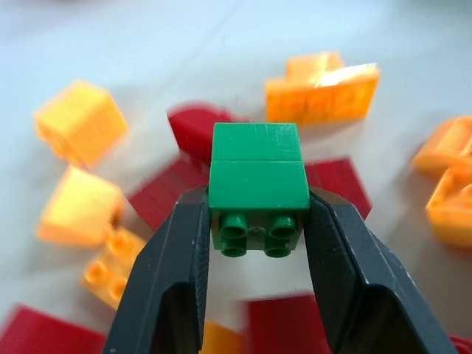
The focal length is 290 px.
<question>What's the range from the camera to the green block at x=238, y=141?
[a] 10.1 cm
[b] 18.5 cm</question>
<answer>[a] 10.1 cm</answer>
<question>how long the green block at x=238, y=141 is?
[a] 0.7 cm
[b] 3.0 cm
[c] 6.0 cm
[d] 1.5 cm</question>
<answer>[b] 3.0 cm</answer>
